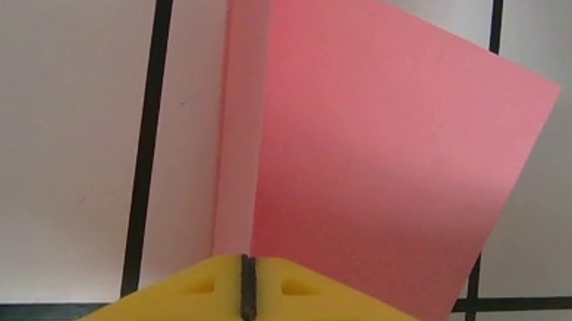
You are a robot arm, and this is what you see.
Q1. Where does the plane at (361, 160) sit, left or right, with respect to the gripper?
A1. right

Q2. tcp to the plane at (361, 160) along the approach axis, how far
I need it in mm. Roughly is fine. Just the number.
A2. 41

